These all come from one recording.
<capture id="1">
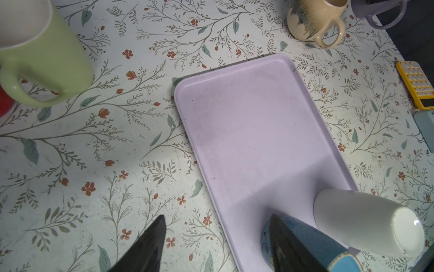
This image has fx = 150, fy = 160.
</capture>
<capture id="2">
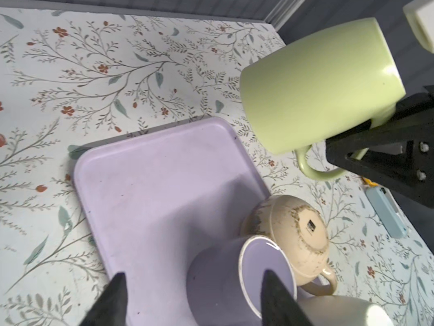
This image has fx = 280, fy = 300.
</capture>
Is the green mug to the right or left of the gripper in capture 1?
left
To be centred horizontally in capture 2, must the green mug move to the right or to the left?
left
